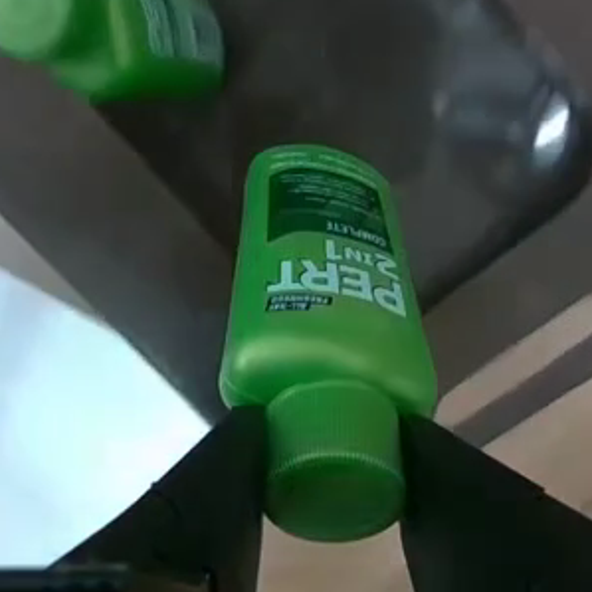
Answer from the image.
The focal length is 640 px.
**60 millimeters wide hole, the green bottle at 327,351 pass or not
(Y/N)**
Y

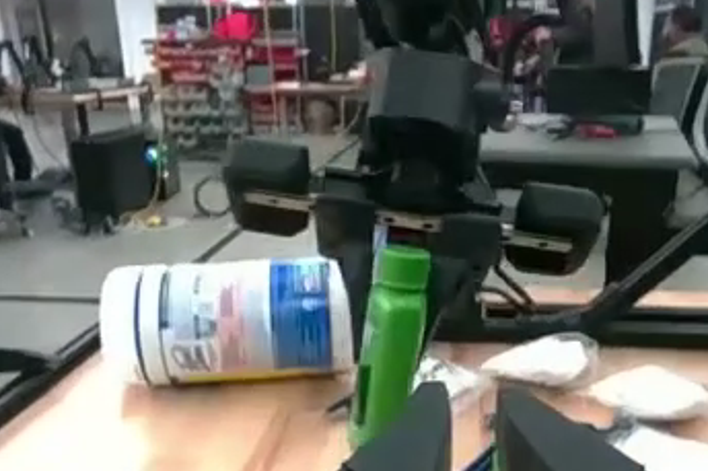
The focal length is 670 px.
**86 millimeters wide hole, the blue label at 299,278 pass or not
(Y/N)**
Y

